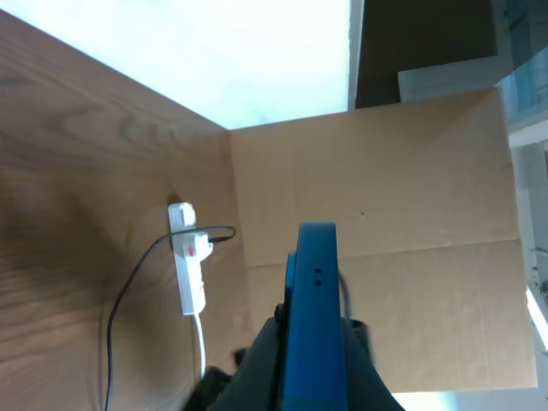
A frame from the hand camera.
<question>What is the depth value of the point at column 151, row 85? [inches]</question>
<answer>26.3 in.</answer>
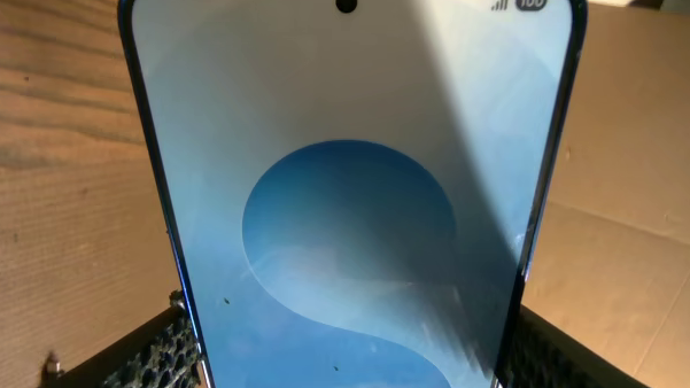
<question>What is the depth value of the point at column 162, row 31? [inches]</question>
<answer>2.4 in.</answer>
